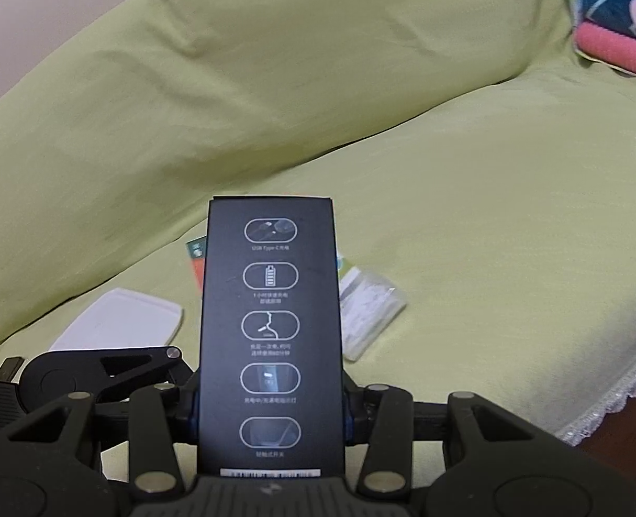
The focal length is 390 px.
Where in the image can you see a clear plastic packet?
[370, 312]

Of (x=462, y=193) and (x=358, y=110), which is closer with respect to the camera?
(x=462, y=193)

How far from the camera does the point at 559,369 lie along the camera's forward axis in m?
0.31

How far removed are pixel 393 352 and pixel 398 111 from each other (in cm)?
57.6

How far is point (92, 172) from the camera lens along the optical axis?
637 millimetres

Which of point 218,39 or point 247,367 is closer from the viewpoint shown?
point 247,367

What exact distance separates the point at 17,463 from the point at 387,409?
0.08 meters

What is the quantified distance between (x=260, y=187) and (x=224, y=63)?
26.2cm

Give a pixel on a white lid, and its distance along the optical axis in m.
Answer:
(122, 322), 0.546 m

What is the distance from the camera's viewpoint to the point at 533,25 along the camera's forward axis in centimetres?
78.1

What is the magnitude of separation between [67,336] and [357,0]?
32.83 inches

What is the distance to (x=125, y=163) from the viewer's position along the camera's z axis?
0.65 metres

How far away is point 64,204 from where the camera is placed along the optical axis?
2.088 ft

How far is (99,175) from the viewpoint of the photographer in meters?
0.64

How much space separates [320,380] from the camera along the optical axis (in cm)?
10.2

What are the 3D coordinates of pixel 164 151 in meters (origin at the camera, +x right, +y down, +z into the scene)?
(-0.279, -0.203, 0.670)

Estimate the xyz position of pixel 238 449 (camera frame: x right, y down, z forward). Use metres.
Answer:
(-0.019, 0.049, 0.091)

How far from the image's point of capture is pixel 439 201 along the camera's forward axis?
20.73 inches

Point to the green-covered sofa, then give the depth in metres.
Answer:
(462, 191), 0.524 metres

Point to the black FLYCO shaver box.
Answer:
[271,328]

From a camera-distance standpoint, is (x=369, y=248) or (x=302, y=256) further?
(x=369, y=248)
